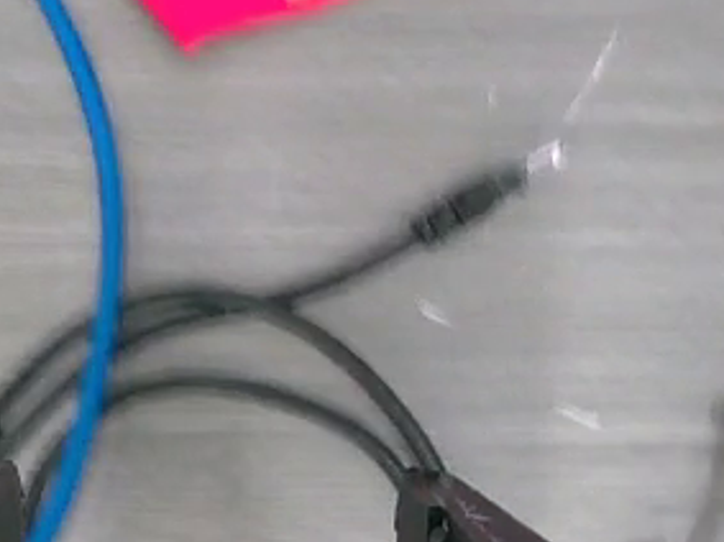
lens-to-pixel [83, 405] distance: 257 millimeters
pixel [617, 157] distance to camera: 293 millimeters
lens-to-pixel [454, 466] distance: 273 millimeters
